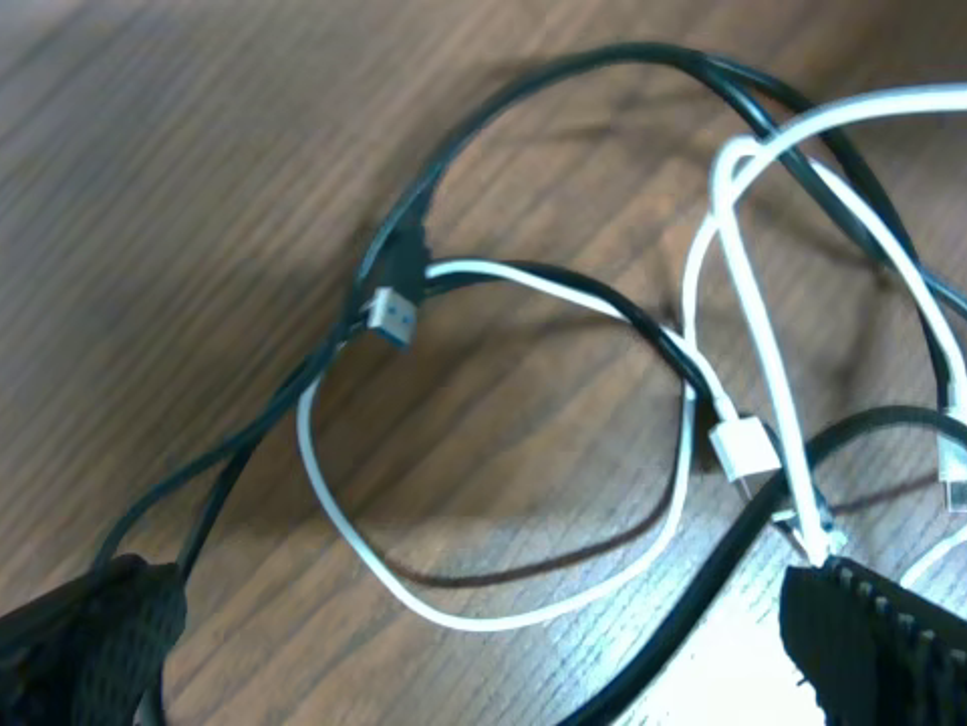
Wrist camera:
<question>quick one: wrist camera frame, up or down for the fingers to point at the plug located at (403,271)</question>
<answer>Up.</answer>
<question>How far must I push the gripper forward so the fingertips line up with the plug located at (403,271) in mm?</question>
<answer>102 mm.</answer>
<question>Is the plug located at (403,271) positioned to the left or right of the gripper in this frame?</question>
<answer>Left.</answer>
